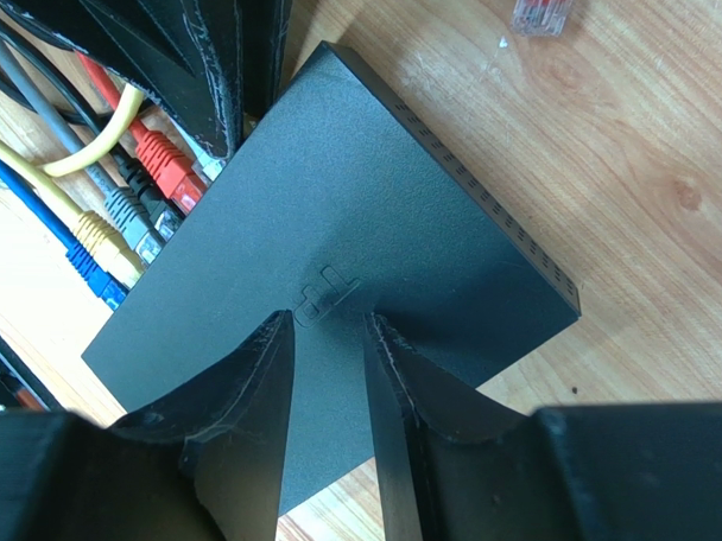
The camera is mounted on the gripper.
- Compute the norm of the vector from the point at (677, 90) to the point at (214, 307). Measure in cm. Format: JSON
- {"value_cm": 14.7}
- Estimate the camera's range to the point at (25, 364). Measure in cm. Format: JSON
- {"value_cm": 27.1}
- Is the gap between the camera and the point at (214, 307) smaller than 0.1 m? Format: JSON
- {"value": false}
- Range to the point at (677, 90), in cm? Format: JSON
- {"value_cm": 13.3}
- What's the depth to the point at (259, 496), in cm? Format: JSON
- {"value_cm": 8.8}
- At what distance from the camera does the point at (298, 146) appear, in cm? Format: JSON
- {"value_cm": 14.3}
